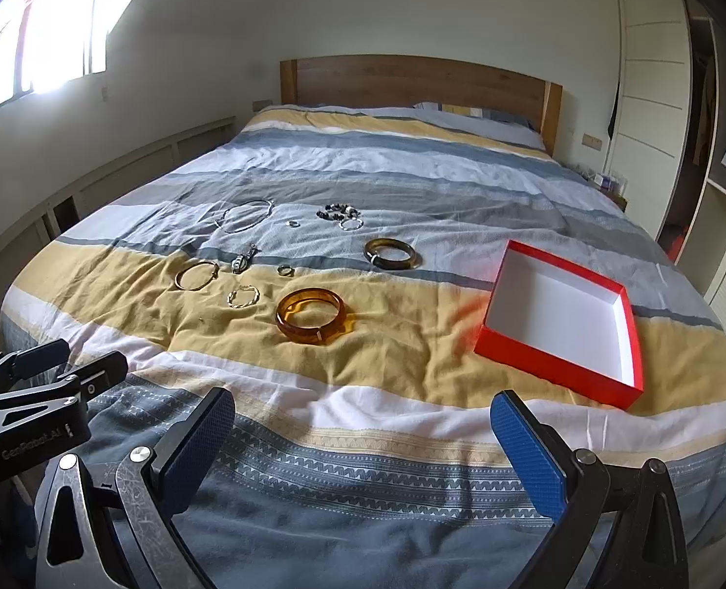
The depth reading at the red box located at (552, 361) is 242 millimeters.
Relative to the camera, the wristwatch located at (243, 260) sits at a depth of 409 millimeters.
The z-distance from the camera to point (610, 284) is 340 millimeters.
